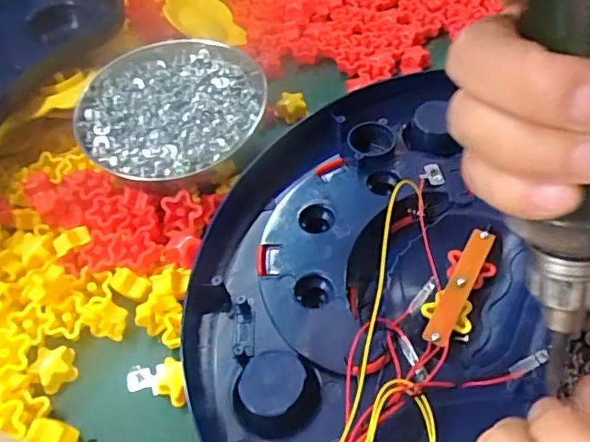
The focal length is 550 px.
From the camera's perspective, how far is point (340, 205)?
33.7cm

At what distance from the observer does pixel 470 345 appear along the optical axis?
0.289 m

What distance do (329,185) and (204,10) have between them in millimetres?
238

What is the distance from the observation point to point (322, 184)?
348 mm

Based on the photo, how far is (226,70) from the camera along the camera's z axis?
40.2cm

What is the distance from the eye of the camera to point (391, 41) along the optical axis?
1.529 ft

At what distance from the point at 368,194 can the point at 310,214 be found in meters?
0.039

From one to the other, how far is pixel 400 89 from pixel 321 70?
0.377ft

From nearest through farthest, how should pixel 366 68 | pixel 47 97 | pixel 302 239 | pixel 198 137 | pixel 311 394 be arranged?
pixel 311 394 → pixel 302 239 → pixel 198 137 → pixel 47 97 → pixel 366 68

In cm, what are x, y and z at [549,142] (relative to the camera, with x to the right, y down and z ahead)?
(6.6, -2.0, 14.2)

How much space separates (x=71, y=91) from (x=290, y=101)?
0.524 ft

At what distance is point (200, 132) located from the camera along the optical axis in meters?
0.368

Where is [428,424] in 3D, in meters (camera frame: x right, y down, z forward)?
(0.060, 0.092, 0.248)

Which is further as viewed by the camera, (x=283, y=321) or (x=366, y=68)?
(x=366, y=68)

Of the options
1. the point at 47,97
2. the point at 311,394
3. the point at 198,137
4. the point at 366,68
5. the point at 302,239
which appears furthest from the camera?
the point at 366,68

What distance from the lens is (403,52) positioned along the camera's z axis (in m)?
0.457

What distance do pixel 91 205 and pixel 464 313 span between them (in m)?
0.239

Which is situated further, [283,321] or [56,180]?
[56,180]

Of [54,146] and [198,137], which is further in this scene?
[54,146]

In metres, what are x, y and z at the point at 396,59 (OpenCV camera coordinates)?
(0.083, -0.133, 0.452)

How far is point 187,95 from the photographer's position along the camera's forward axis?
389mm

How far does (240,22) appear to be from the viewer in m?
0.496

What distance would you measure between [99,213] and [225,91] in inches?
4.75
